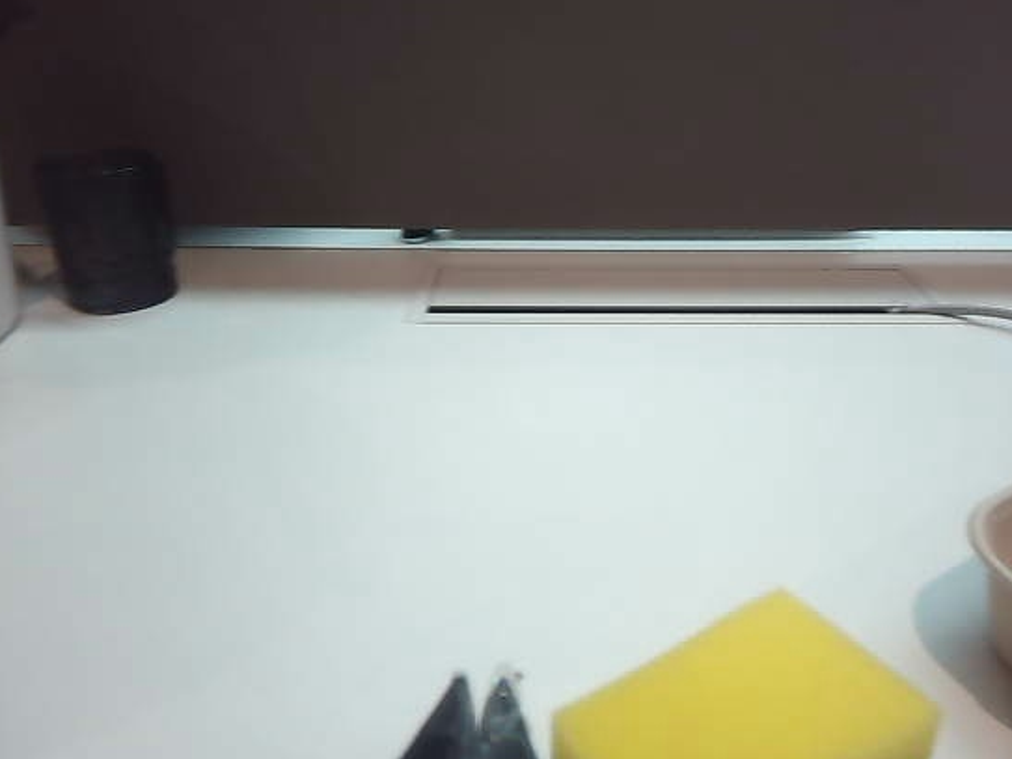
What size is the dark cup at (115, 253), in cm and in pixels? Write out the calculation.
Physical span ≈ 10.6 cm
Edges: (96, 152), (126, 311)
Span in the image = √((126 - 96)² + (311 - 152)²) = 162 px
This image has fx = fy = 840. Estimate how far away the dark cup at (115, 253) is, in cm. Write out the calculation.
Distance from the camera = focal length · physical span / span in the image = 840 · 10.6 / 162 = 55.0 cm
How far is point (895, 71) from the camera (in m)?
0.639
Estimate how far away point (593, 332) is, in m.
0.571
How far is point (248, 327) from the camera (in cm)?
56.3
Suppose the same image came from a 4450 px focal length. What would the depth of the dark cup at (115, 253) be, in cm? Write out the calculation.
Distance from the camera = focal length · physical span / span in the image = 4450 · 10.6 / 162 = 291.2 cm
